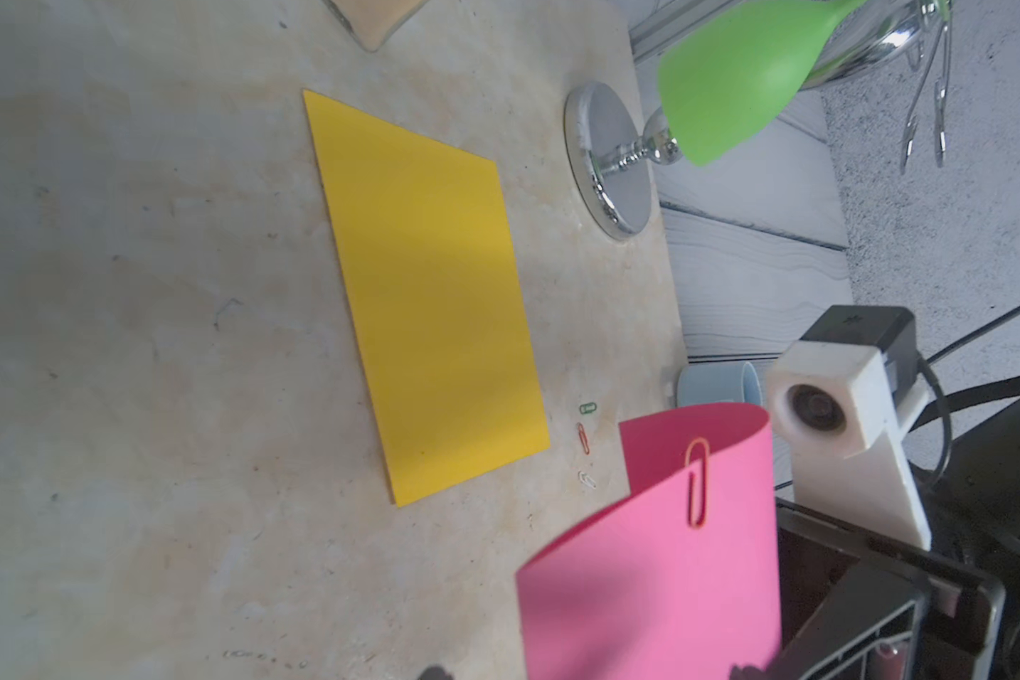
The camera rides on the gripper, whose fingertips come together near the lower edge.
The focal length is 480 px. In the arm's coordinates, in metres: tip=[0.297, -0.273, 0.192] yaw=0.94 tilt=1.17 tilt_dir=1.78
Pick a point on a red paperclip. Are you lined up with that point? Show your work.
Red paperclip: at (696, 522)
Spot straight below the gripper: (579, 678)
Offset right in the picture ≈ 0.020 m
Offset up in the picture ≈ 0.029 m
Picture right, in the arm's axes = (cos(yaw), sin(yaw)) = (cos(0.94), sin(0.94)) = (0.590, 0.808)
Picture up, in the arm's axes = (-sin(yaw), cos(yaw)) = (-0.808, 0.590)
Move = offset right * picture right + offset up * picture up = 0.020 * (0.590, 0.808) + 0.029 * (-0.808, 0.590) = (-0.012, 0.033) m
New position = tip + move = (0.297, -0.273) + (-0.012, 0.033) = (0.285, -0.240) m
Length of the move = sqrt((-0.012)^2 + 0.033^2) = 0.035 m
Lined up (within 0.02 m)? 0.035 >= 0.02, so no
